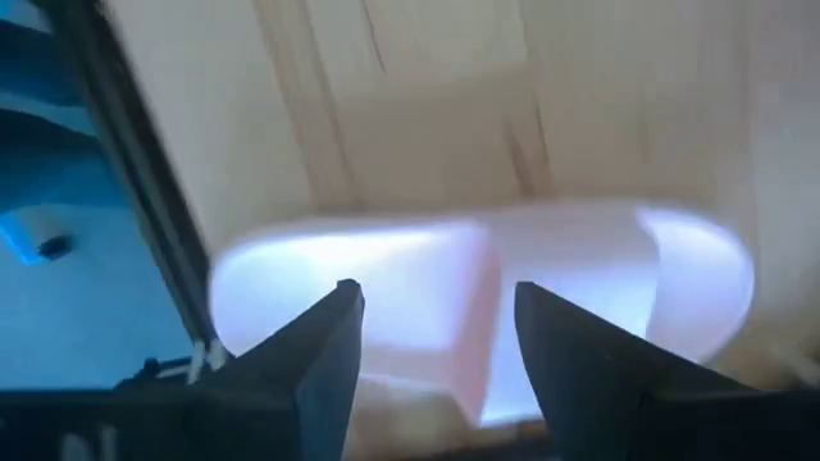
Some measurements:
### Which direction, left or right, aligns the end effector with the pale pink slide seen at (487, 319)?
right

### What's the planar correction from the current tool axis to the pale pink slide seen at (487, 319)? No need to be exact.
2cm to the right; 4cm down

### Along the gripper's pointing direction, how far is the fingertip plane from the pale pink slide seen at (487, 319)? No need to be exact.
6cm

